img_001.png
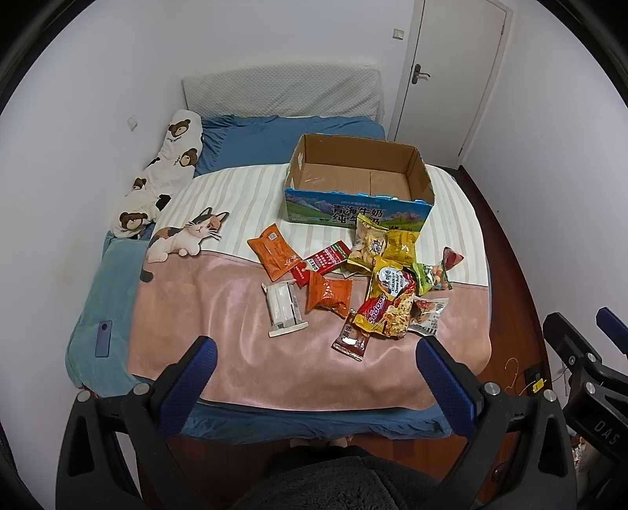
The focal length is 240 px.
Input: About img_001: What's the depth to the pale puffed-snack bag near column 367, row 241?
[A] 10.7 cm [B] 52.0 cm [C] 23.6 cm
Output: B
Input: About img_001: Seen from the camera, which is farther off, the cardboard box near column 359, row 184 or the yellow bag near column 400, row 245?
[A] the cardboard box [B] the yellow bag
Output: A
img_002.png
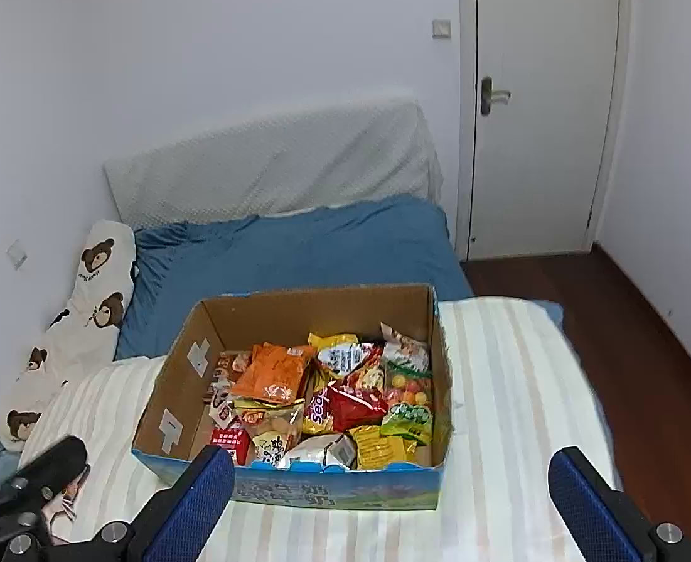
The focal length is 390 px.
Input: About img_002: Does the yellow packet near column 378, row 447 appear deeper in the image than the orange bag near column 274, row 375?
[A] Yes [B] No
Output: B
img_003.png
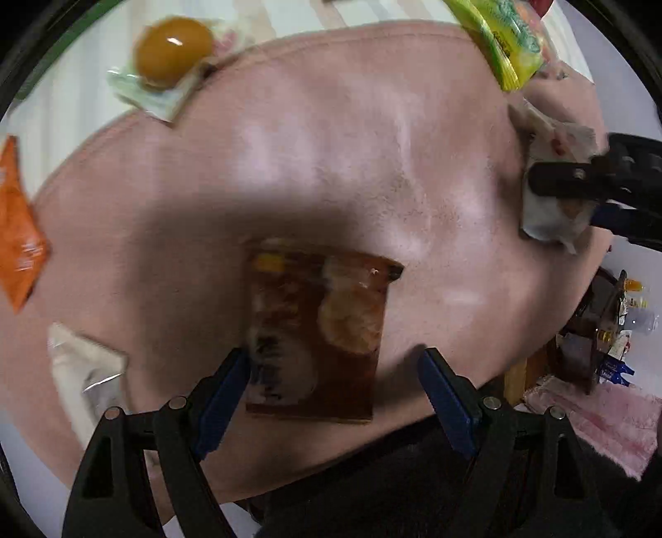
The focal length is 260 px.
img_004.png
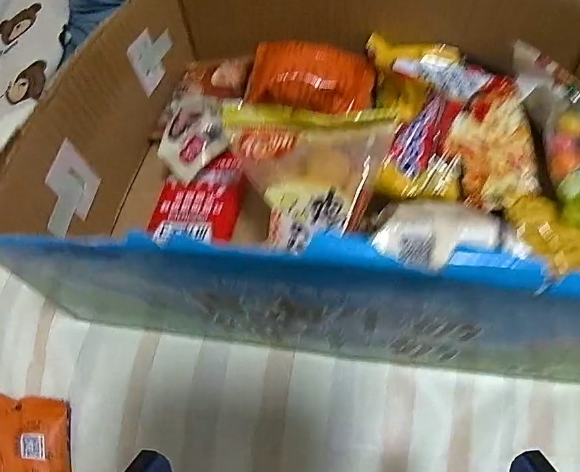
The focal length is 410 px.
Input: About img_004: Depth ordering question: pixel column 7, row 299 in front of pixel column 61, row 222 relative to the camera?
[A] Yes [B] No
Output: B
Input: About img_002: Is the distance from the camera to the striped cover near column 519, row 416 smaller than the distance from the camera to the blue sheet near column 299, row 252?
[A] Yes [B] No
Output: A
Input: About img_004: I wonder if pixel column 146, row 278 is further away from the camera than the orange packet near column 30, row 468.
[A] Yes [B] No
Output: B
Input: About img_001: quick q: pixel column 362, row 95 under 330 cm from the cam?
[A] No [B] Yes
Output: B
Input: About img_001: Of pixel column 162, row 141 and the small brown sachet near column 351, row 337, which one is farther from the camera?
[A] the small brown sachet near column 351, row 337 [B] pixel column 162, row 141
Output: B
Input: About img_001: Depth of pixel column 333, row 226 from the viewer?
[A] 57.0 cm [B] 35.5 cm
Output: A
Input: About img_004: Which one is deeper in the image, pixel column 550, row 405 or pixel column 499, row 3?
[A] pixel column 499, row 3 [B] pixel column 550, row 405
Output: A
